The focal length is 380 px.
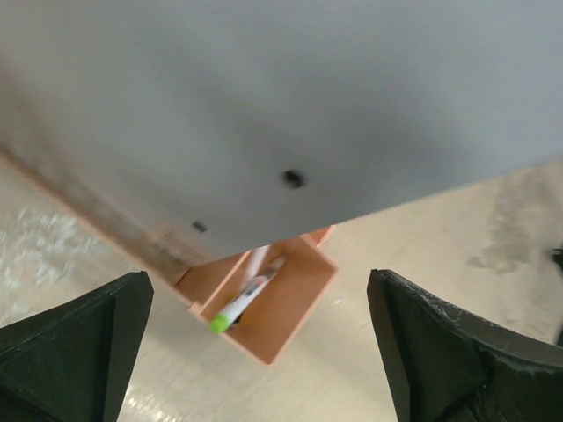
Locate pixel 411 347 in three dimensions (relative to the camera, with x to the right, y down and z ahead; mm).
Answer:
(39, 41, 114)

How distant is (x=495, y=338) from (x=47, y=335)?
10.0cm

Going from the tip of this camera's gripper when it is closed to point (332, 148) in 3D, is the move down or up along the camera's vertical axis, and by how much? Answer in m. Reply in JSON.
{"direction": "up", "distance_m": 0.045}

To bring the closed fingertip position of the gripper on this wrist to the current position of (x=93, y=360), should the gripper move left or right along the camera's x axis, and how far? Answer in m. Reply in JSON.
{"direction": "left", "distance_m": 0.044}

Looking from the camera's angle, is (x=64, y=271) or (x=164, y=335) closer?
(x=64, y=271)

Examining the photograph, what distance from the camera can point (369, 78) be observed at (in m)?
0.086

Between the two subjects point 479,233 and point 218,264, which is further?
point 479,233

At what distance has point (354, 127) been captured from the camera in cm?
10.0

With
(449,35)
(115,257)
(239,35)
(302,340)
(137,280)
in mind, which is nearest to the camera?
(449,35)

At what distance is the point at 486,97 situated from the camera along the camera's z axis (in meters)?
0.077

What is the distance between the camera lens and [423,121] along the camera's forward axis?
0.289 ft

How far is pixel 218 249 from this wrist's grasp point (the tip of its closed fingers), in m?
0.080

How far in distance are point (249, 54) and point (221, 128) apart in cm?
3.6

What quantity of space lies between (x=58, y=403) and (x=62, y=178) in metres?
0.215

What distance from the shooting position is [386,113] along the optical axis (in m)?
0.091

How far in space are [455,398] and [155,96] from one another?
0.126m

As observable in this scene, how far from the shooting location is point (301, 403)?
0.352 metres

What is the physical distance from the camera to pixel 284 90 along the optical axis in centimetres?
10.1

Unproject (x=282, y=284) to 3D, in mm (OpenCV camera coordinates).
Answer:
(1, 59, 303)

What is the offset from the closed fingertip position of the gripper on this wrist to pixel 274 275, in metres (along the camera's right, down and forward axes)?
(0.003, 0.028, 0.170)

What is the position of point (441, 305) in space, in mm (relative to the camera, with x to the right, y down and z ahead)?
(45, 27, 106)

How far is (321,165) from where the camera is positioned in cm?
11.8

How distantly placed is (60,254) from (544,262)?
1.851 ft

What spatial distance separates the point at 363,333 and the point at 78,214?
28.3cm

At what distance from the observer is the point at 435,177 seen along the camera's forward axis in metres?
0.100

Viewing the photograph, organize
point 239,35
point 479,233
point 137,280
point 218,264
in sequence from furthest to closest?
point 479,233, point 218,264, point 137,280, point 239,35

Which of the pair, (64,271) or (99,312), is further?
(64,271)
